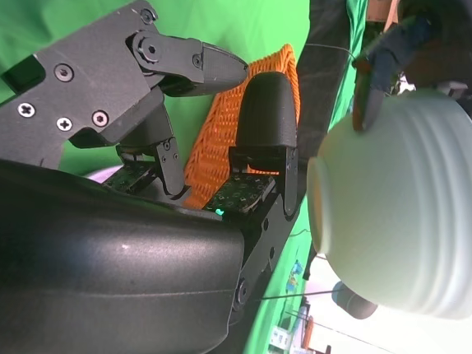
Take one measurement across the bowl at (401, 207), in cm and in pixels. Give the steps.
Physical size ≈ 15.9 cm
Opposite edges: (393, 97), (415, 313)
Size in the image = sqrt((415 - 393)^2 + (313 - 97)^2) = 217 px
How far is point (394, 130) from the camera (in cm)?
21.2
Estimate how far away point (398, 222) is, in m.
0.208
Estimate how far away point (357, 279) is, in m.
0.240
